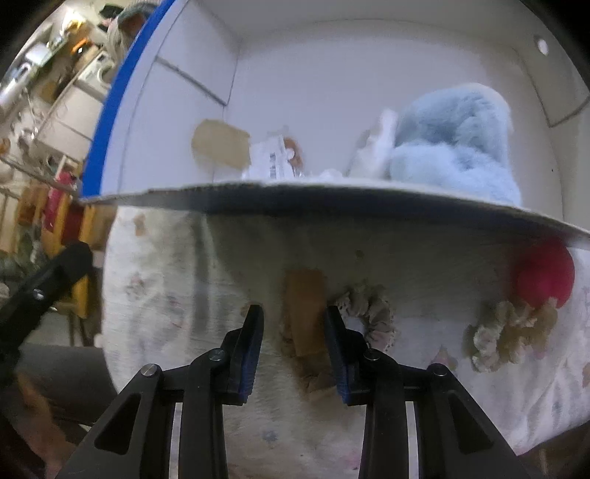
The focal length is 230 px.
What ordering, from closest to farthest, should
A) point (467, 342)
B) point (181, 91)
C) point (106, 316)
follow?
point (467, 342) → point (181, 91) → point (106, 316)

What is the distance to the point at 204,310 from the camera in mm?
160

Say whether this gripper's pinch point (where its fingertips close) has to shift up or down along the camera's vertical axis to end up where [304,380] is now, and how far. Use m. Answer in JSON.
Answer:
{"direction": "down", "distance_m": 0.043}

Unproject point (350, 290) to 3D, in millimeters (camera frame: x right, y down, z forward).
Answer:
(34, 21, 134)

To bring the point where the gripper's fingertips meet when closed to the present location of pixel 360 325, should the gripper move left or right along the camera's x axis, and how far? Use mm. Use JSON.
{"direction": "right", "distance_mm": 39}

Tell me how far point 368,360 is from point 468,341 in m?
0.088

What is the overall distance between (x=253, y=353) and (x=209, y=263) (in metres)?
0.103

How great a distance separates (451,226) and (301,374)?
135 millimetres

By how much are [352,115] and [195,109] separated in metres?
0.126

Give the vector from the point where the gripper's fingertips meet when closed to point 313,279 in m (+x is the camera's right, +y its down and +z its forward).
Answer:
(0.011, -0.023, 0.003)

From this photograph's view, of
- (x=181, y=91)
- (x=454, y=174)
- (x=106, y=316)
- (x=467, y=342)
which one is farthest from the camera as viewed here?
(x=106, y=316)

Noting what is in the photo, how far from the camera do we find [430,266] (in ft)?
0.396

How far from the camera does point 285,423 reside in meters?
0.125

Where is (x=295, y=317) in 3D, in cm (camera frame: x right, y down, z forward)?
(0.1, 3.5, 12.5)

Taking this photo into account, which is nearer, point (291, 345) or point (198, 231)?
point (291, 345)

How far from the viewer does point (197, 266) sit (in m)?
0.168

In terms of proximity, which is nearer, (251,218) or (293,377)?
(293,377)

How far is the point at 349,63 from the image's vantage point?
137 mm

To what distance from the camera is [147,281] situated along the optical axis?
19.0 centimetres

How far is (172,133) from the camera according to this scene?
5.19 inches

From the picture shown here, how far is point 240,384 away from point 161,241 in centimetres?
17.3

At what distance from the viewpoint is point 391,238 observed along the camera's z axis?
0.431ft

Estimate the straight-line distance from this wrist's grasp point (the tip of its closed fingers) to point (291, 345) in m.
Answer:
0.023

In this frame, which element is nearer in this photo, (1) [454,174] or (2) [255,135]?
(1) [454,174]

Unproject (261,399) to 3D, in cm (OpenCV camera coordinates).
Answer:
(-2.2, 10.0, 13.3)

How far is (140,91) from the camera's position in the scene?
0.303 feet

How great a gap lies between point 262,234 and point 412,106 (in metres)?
0.131
